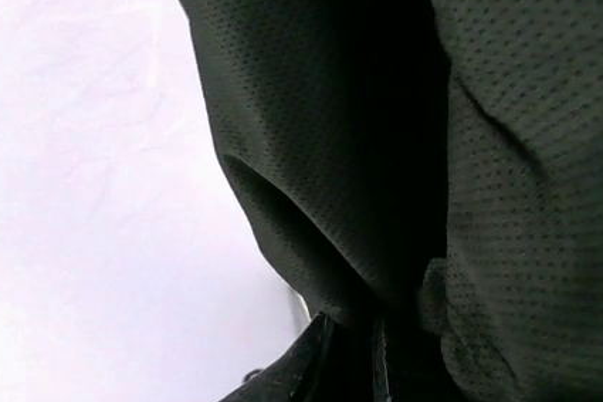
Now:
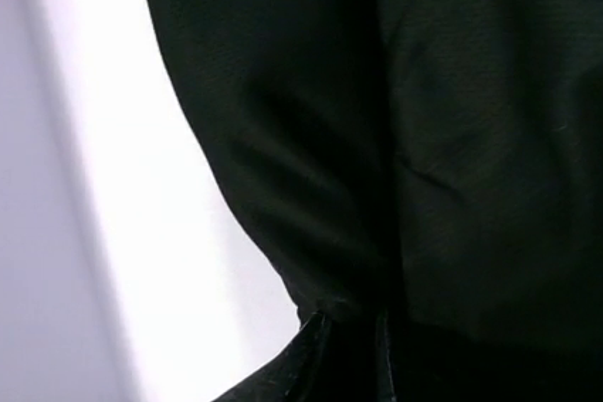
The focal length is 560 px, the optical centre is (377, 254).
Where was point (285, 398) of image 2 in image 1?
on the gripper
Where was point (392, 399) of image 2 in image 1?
on the gripper
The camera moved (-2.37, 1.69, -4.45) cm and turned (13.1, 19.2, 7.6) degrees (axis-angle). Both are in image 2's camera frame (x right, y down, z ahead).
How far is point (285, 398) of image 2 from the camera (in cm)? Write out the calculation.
Match in image 1: it moves with the camera, so can't triangulate
Depth ≈ 8.7 cm
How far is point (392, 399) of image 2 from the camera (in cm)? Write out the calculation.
Match in image 1: it moves with the camera, so can't triangulate
Depth ≈ 8.7 cm
